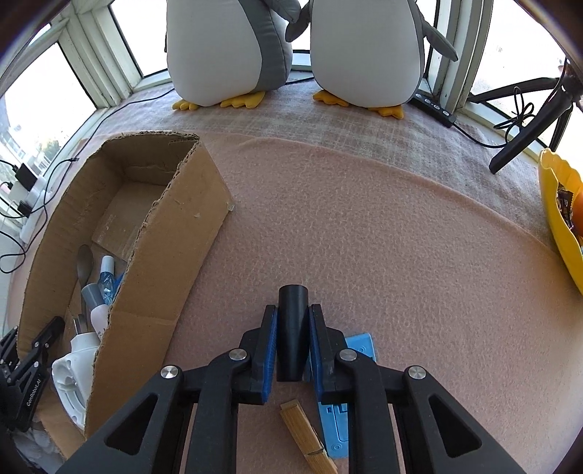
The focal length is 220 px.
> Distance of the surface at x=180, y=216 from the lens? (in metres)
0.108 m
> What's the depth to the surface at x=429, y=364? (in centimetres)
10.9 cm
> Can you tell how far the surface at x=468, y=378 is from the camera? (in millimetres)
99 mm
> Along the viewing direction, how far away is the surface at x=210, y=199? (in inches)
5.2 in
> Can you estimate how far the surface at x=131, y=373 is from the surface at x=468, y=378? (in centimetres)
21.0 cm
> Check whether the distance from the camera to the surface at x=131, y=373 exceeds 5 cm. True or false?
true
